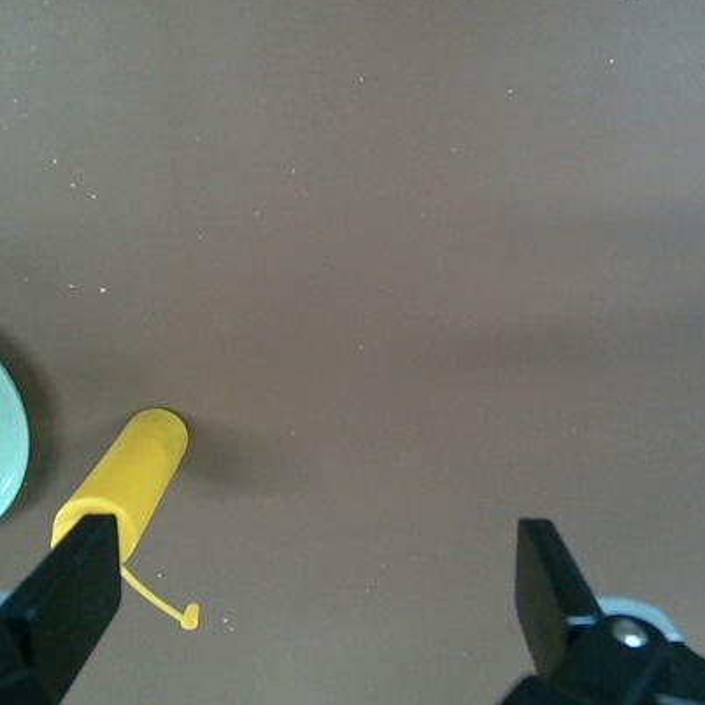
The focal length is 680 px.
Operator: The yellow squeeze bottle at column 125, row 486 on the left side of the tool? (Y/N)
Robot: Y
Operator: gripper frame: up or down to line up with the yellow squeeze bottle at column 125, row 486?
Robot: Down
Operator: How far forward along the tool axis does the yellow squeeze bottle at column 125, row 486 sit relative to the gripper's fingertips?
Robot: Roughly 23.8 centimetres
